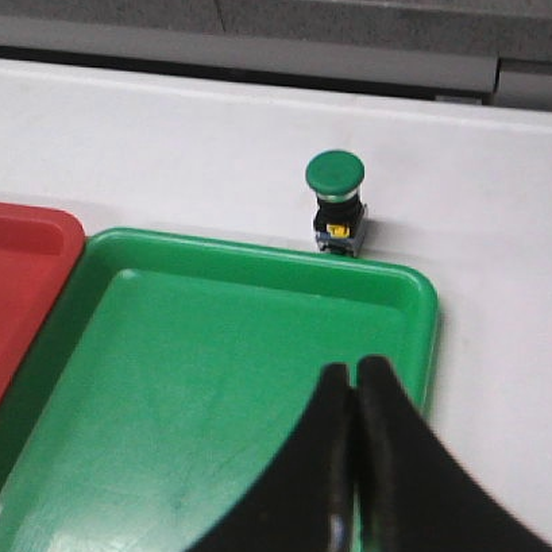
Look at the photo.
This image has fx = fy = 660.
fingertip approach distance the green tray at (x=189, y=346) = 283 millimeters
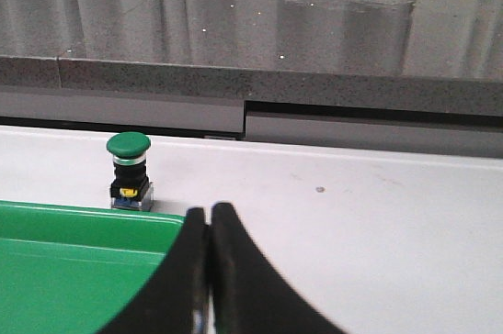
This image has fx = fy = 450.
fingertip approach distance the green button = 260 millimeters
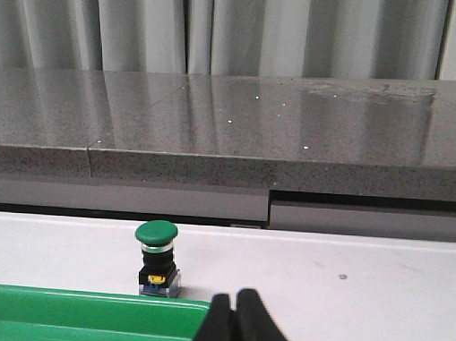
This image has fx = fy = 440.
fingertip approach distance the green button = 260 millimeters
